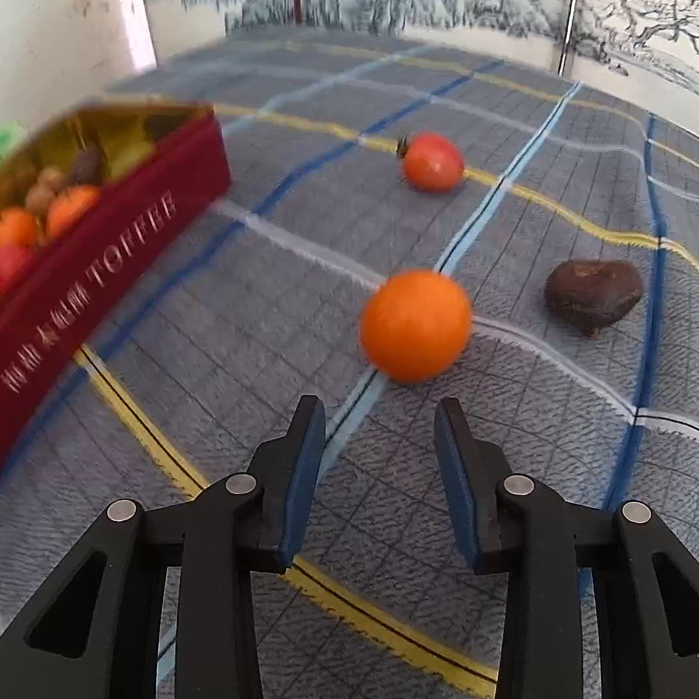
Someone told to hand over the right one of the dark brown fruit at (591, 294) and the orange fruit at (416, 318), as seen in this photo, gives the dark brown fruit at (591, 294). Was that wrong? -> No.
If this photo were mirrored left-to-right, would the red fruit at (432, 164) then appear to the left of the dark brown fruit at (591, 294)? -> No.
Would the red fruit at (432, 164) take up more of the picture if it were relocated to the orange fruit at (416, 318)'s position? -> Yes.
